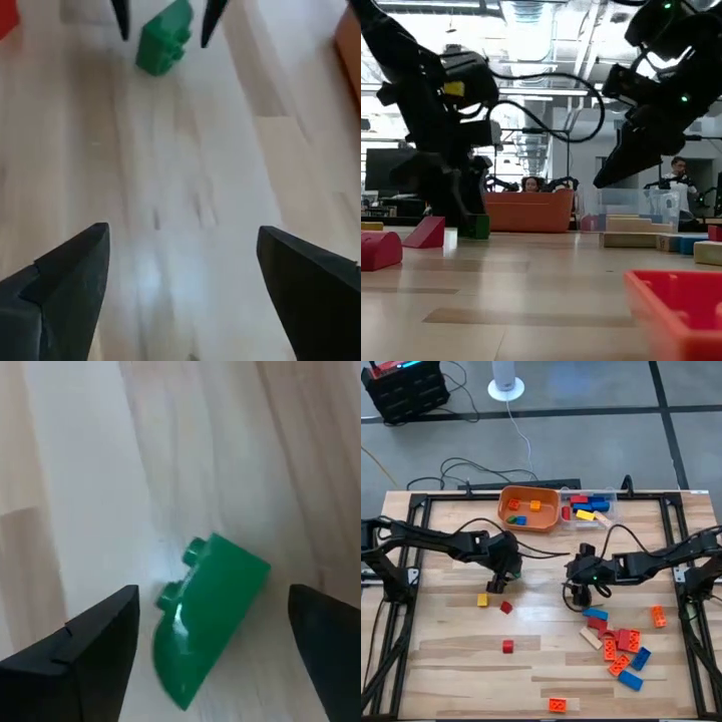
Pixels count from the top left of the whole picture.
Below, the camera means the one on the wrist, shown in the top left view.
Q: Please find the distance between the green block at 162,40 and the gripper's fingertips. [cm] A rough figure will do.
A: Around 15 cm to the green block at 162,40.
